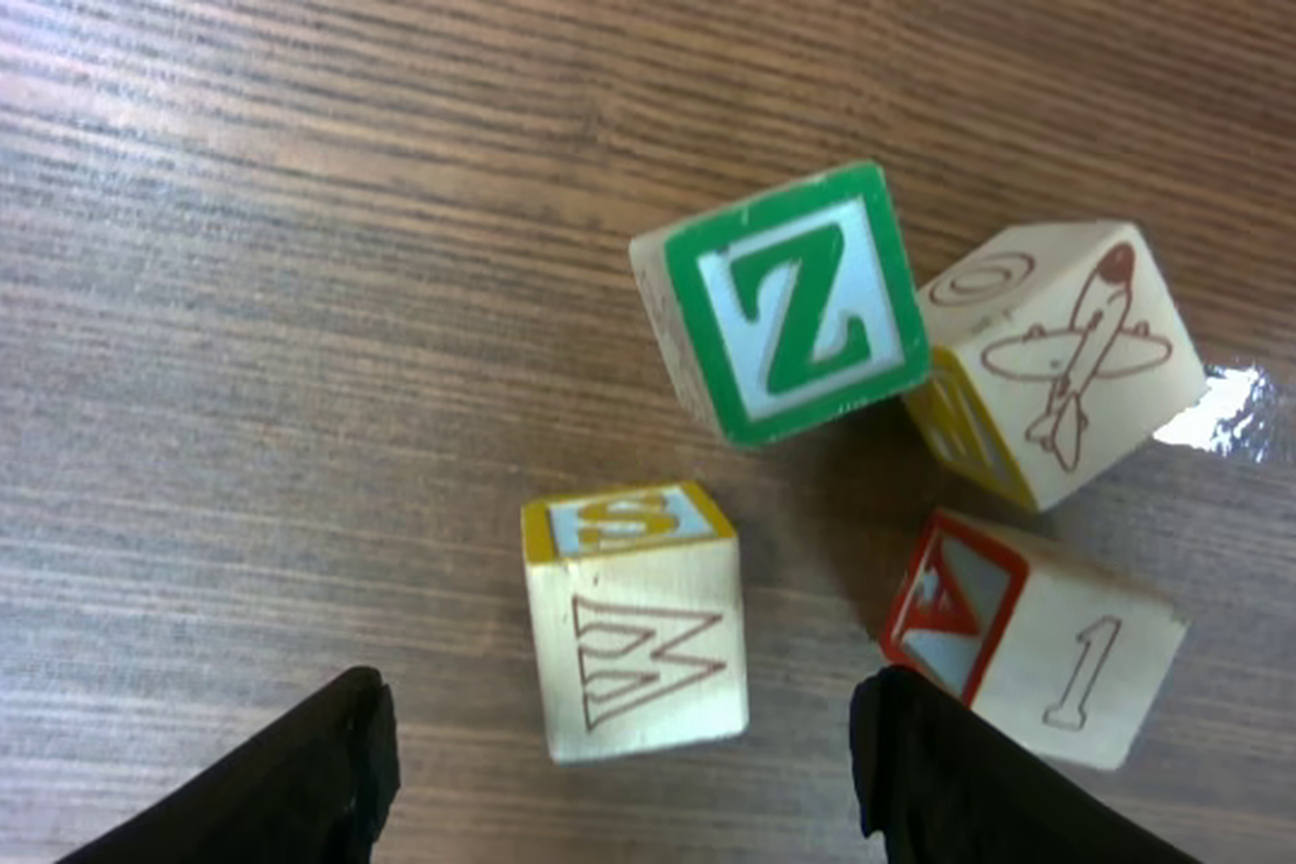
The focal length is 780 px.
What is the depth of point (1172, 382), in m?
0.109
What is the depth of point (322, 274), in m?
0.121
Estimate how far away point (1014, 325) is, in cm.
10.4
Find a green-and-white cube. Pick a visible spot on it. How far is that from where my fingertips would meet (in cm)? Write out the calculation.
Where the fingertips would meet: pixel (628, 710), depth ≈ 9.5 cm
Green-and-white cube: pixel (776, 279), depth ≈ 9.9 cm
Ahead = object depth − fingertip depth = 9.9 − 9.5 = 0.4 cm
Right of the fingertips ≈ 1.9 cm
Down from the fingertips ≈ -5.3 cm
Distance = √(ahead² + right² + down²) = √(0.4² + 1.9² + (-5.3)²) = 5.6 cm
